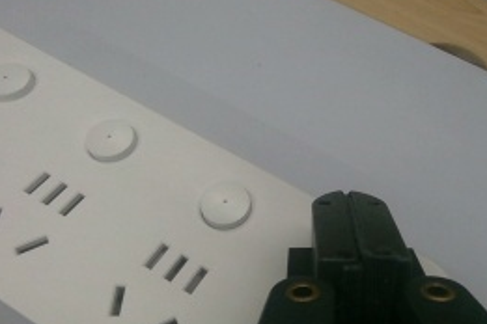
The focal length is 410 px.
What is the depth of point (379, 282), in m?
0.074
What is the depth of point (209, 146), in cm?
12.4
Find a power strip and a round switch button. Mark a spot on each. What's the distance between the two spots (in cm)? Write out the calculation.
Power strip: at (105, 220), depth ≈ 10.9 cm
Round switch button: at (111, 138), depth ≈ 12.0 cm
Gap in the image plane ≈ 2.4 cm
Depth gap = 12.0 - 10.9 = 1.1 cm
Total distance = sqrt(gap in the image plane^2 + depth gap^2) = sqrt(2.4^2 + 1.1^2) = 2.6 cm
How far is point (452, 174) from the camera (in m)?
0.168
